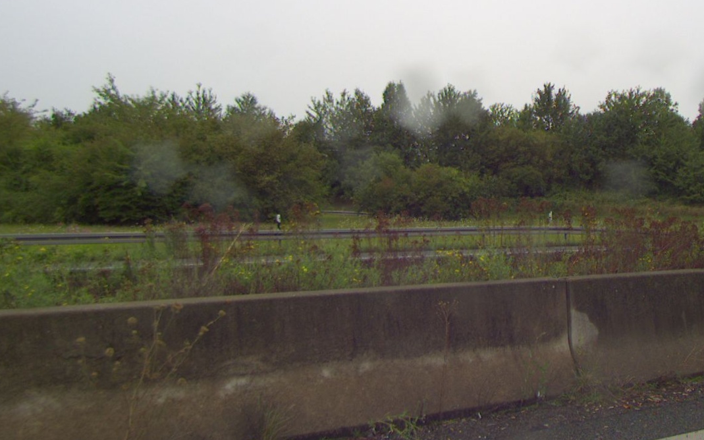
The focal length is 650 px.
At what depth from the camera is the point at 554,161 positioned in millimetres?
61270

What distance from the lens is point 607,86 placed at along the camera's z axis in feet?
207

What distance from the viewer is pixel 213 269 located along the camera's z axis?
4.38 m

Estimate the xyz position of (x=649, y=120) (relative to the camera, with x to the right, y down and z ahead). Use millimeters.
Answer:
(29115, -9247, 60017)

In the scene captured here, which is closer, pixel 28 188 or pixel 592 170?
pixel 28 188

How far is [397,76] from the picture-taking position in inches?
2632

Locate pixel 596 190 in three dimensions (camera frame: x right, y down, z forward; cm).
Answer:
(2249, -257, 5732)

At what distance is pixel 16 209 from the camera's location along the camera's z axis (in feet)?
115

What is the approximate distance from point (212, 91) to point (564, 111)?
40098mm

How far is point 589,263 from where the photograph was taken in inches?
225

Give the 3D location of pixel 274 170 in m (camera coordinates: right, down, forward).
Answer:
(-4.23, -2.68, 37.15)

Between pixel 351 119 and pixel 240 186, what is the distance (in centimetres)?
3293

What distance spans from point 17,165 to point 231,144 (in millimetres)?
11614

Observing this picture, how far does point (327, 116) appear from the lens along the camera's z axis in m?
67.9

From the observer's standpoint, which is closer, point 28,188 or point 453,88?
point 28,188

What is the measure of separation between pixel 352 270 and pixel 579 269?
193cm

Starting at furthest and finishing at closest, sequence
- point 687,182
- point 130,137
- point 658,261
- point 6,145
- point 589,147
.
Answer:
point 589,147
point 687,182
point 6,145
point 130,137
point 658,261

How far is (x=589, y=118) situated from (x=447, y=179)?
2681 cm

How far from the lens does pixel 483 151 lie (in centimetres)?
6100

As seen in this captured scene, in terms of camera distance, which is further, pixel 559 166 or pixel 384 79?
pixel 384 79

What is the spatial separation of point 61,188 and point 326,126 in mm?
37535

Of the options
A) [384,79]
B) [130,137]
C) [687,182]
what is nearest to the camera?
[130,137]

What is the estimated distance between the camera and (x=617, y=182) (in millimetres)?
59293
